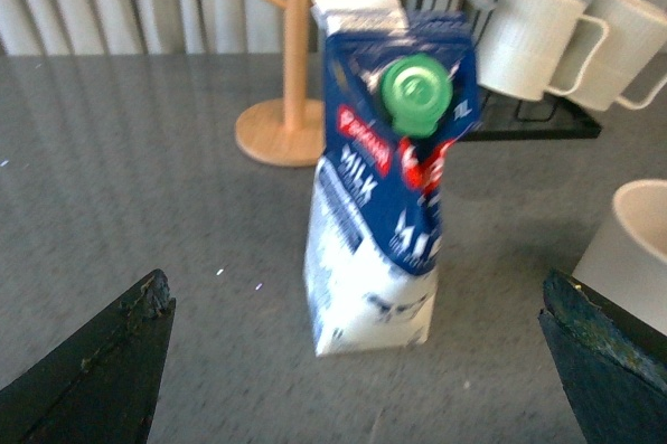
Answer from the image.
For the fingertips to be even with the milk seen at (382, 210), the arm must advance 4 inches.
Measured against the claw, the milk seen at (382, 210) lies right.
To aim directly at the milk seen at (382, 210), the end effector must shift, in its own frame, down.
